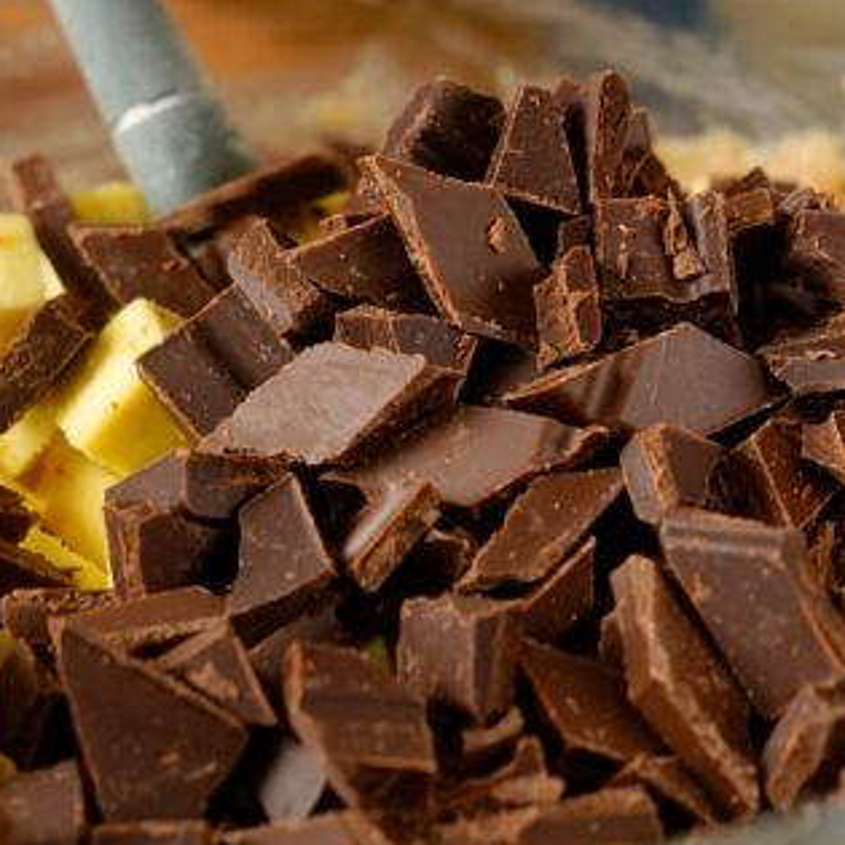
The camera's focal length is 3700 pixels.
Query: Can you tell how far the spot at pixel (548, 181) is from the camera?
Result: Roughly 45.3 cm from the viewpoint.
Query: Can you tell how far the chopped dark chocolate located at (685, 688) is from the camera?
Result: Roughly 38.6 cm from the viewpoint.
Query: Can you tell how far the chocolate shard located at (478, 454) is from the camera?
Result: Roughly 41.8 cm from the viewpoint.
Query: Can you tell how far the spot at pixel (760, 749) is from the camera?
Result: Roughly 39.0 cm from the viewpoint.
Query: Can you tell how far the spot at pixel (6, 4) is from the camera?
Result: Roughly 53.0 cm from the viewpoint.
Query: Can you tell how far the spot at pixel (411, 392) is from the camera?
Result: Roughly 41.9 cm from the viewpoint.
